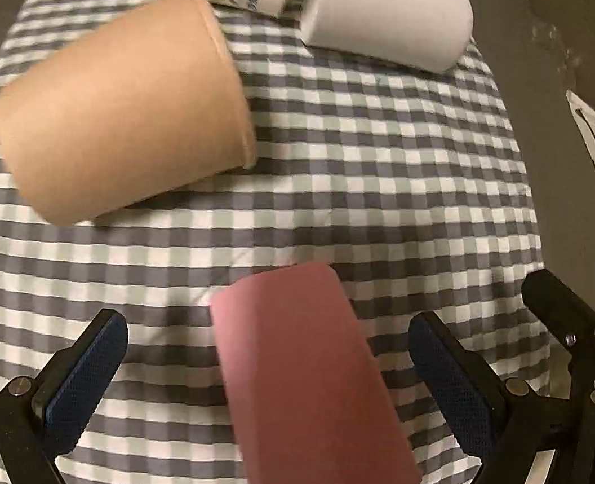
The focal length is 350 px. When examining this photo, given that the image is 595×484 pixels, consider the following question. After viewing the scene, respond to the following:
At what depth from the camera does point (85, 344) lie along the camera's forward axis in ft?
0.26

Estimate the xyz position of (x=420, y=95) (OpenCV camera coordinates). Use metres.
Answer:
(0.085, -0.096, 0.208)

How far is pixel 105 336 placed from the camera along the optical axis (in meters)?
0.09

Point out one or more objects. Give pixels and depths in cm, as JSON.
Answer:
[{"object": "plain white cup", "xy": [386, 10], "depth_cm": 15.6}, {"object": "checked tablecloth", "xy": [336, 168], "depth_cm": 18.2}, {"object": "brown paper cup", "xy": [121, 111], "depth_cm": 9.3}]

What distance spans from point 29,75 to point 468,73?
11.03 inches

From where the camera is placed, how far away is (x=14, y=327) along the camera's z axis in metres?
0.13

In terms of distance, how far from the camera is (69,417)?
0.06m

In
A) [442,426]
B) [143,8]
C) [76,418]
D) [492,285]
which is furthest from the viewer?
[492,285]

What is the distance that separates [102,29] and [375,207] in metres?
0.15

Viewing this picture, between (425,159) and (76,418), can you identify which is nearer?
(76,418)

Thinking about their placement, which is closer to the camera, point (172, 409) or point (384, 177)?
point (172, 409)

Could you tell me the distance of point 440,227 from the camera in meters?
0.19

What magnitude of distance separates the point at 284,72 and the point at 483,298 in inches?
7.03

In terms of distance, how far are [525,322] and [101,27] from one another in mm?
269

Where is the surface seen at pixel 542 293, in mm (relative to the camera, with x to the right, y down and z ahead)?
(102, 23, 117)

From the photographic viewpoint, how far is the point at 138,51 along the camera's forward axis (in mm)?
89

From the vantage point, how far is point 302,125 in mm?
184

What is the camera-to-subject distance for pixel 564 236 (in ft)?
1.61
